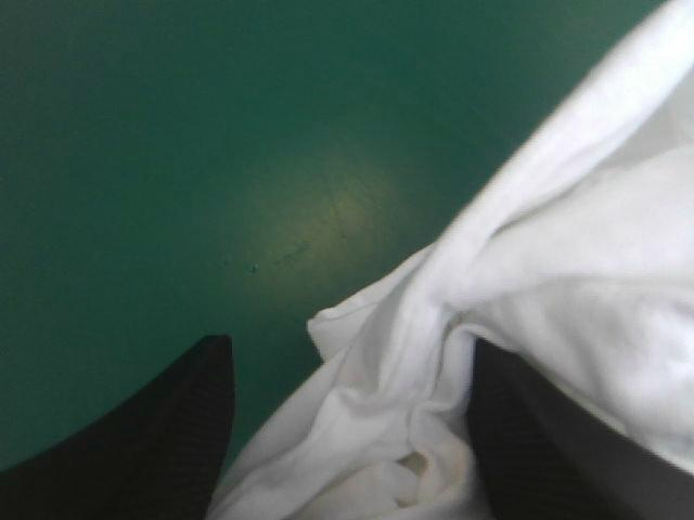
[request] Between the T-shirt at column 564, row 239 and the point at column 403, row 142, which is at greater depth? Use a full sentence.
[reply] Measured from the camera, the farther of the T-shirt at column 564, row 239 and the point at column 403, row 142 is the point at column 403, row 142.
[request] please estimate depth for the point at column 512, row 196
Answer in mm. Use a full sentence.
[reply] The camera is separated from the point at column 512, row 196 by 111 mm.
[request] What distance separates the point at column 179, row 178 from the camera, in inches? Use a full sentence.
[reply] The camera sees the point at column 179, row 178 at a depth of 8.2 in.
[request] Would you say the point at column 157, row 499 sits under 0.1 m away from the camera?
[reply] yes
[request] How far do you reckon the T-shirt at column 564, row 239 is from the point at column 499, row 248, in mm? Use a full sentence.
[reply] The vector from the T-shirt at column 564, row 239 to the point at column 499, row 248 has a length of 13 mm.
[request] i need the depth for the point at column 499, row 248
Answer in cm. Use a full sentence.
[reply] The point at column 499, row 248 has a depth from the camera of 11.0 cm.
